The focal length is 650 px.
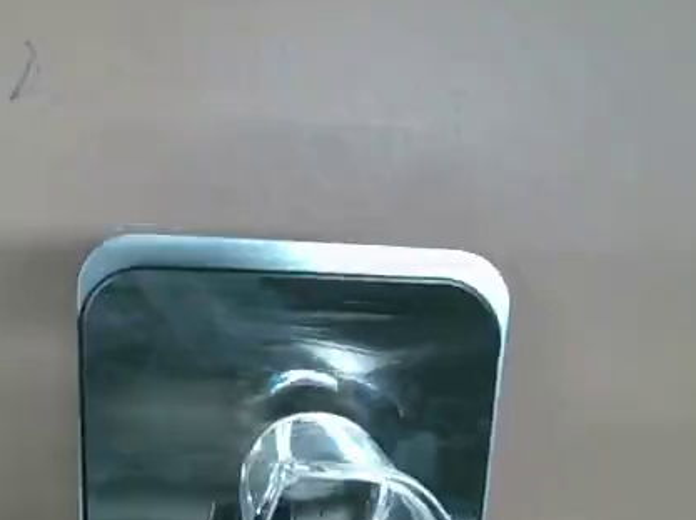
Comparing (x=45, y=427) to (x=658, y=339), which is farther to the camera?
(x=658, y=339)

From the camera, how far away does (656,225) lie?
0.816 feet

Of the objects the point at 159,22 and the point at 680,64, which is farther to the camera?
the point at 680,64

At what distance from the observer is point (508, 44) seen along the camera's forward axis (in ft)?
0.776

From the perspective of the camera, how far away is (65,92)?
0.222m

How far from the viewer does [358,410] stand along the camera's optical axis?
0.215 metres

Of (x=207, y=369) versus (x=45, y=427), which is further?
(x=45, y=427)

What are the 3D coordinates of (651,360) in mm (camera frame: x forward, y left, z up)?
(254, -115, -39)

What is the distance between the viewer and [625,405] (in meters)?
0.255

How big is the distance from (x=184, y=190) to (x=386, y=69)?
83mm

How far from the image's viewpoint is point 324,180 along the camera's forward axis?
0.768 feet

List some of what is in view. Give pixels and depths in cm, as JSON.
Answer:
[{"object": "small measuring cup", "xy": [346, 509], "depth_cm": 20.1}]

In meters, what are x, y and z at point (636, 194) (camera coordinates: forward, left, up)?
(0.247, -0.105, 0.024)

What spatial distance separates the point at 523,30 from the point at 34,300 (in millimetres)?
200

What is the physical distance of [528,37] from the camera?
23.7cm

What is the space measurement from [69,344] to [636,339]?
0.700ft

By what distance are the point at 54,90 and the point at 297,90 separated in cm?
8.5

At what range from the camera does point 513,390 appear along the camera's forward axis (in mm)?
250
